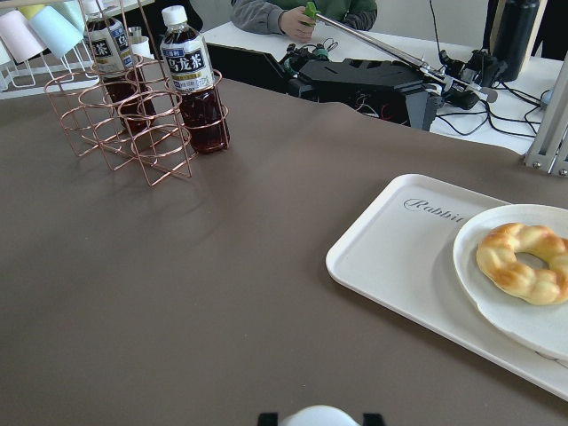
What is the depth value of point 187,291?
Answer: 458 mm.
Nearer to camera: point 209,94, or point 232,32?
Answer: Point 209,94.
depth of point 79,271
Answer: 492 mm.
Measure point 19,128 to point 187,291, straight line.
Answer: 575 mm.
